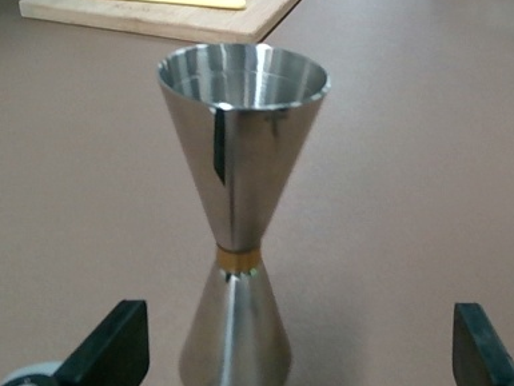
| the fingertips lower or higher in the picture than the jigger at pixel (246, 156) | Lower |
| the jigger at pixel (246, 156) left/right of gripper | Left |
